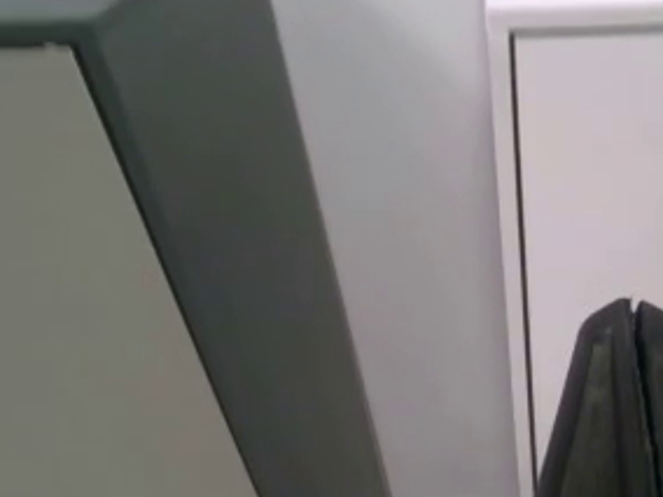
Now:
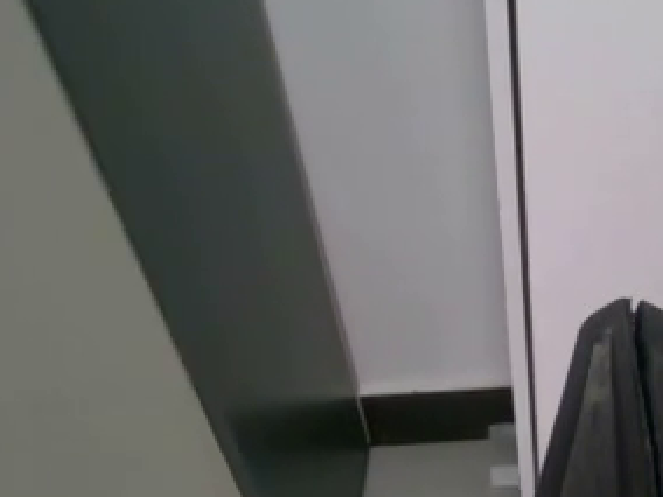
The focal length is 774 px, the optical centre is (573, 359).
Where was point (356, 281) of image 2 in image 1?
[395, 436]
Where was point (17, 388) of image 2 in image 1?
out of view
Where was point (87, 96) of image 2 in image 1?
[246, 440]
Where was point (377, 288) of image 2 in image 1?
[412, 441]
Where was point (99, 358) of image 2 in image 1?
out of view
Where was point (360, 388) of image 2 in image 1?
out of view
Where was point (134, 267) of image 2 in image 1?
out of view
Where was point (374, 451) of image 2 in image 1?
out of view
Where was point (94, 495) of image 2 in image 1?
out of view
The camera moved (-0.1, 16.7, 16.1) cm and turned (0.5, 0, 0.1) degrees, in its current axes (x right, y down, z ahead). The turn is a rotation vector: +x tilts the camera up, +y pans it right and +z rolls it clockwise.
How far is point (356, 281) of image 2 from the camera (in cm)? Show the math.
Same point in image 1: (395, 436)
Lens distortion: small
With the camera's turn undone = (395, 436) rotated by (-0.5, 0, -0.1) degrees = (395, 443)
Disparity in y = 443 - 281 = 162 px
Pixels from centre = 443 - 359 = 84 px
Depth = (focal length * move down - pixels from centre * move ahead) / disparity = (774 * 16.7 - 84 * 16.1) / 162 = (12925.8 - 1352.4) / 162 = 11573.4 / 162 = 71.4 cm
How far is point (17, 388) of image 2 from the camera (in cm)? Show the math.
Same point in image 1: out of view, so can't triangulate
Estimated depth ~ 42.1 cm
